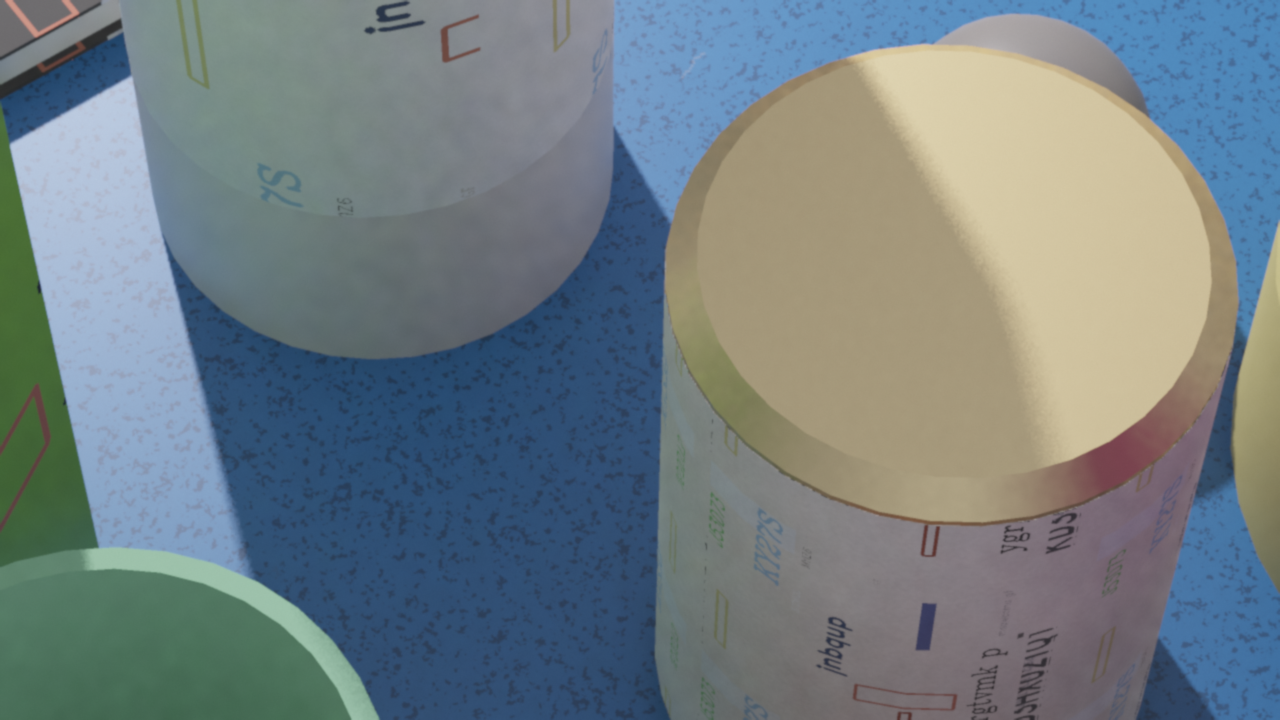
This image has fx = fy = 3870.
**How far is the can at 932,395 from where the picture was taken?
Options: 226 centimetres | 105 centimetres | 48 centimetres**
48 centimetres

**depth from camera for the surface at 213,602
Options: 11 centimetres | 47 centimetres | 23 centimetres**
47 centimetres

**camera to the surface at 797,365 distance pls
Options: 49 centimetres | 24 centimetres | 34 centimetres | 17 centimetres**
49 centimetres

**Could you estimate how far the surface at 284,175 is from the camera?
Options: 35 centimetres | 21 centimetres | 13 centimetres | 58 centimetres**
58 centimetres

**Give me the depth of the surface at 1264,387.
Options: 114 centimetres | 58 centimetres | 30 centimetres**
58 centimetres

**Is the surface at 99,251 further back in the scene than the surface at 44,465?
Options: Yes | No**
Yes

**the depth at the surface at 15,636?
Options: 48 centimetres | 12 centimetres | 24 centimetres**
48 centimetres

